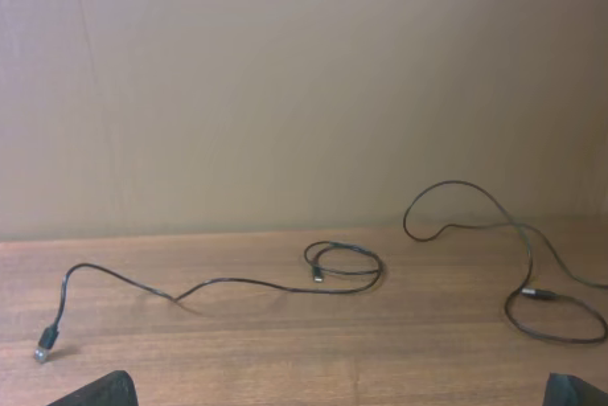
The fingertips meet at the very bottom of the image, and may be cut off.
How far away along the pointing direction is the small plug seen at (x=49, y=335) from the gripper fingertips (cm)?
23.6 centimetres
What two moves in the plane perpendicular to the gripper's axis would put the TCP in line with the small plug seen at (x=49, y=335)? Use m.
Left 0.268 metres, then down 0.167 metres
